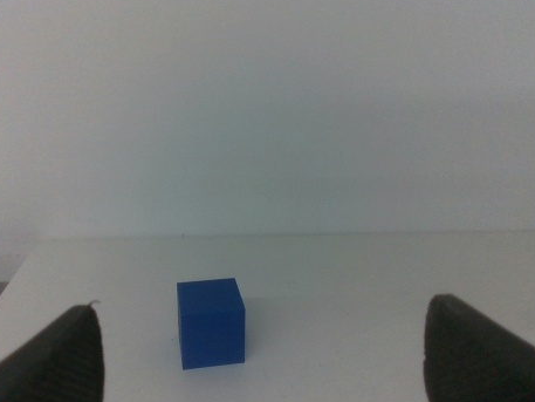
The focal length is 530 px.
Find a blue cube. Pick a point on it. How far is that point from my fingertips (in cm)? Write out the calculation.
Where the fingertips would meet: at (263, 341), depth ≈ 11.9 cm
Blue cube: at (211, 302), depth ≈ 41.8 cm
Forward = object depth - fingertip depth = 41.8 - 11.9 = 29.9 cm
Right of the fingertips ≈ -3.1 cm
Down from the fingertips ≈ 4.8 cm
Straight-line distance = √(forward² + right² + down²) = √(29.9² + (-3.1)² + 4.8²) = 30.4 cm
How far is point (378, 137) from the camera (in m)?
0.618
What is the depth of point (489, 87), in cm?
60.2
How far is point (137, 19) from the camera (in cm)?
55.5
